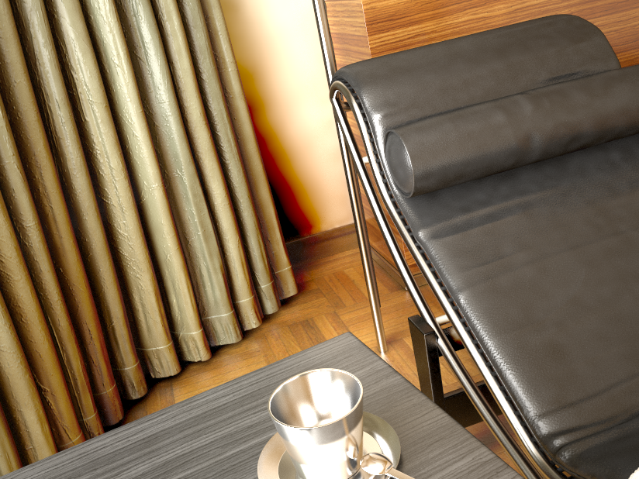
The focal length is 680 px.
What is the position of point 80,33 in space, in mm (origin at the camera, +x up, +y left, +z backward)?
(487, 568, -1572)

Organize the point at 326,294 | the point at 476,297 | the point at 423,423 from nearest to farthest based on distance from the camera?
the point at 423,423, the point at 476,297, the point at 326,294

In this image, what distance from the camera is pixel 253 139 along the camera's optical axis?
207 centimetres

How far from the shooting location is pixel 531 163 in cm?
134

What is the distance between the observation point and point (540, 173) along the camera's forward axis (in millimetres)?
1326

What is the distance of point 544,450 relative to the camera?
39.8 inches

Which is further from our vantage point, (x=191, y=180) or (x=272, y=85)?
(x=272, y=85)

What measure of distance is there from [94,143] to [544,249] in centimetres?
108

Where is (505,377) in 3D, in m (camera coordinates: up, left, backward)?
(-0.21, -0.28, -1.08)

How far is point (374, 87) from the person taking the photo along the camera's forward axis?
4.37 feet

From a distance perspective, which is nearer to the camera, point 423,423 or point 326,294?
point 423,423

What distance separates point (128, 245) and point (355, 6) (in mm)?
909

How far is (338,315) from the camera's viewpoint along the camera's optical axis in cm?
211

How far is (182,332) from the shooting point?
1.94 metres

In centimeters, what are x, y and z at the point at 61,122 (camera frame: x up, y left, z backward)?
(27, 60, -157)

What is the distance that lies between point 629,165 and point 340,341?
29.3 inches

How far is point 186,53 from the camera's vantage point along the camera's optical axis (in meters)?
1.81

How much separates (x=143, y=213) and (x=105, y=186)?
145mm

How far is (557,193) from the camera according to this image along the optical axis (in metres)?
1.30

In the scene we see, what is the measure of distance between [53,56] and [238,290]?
0.86 m

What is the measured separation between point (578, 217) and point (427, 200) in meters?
0.27

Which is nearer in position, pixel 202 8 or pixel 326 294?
pixel 202 8

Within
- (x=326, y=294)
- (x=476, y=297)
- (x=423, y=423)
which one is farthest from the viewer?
(x=326, y=294)
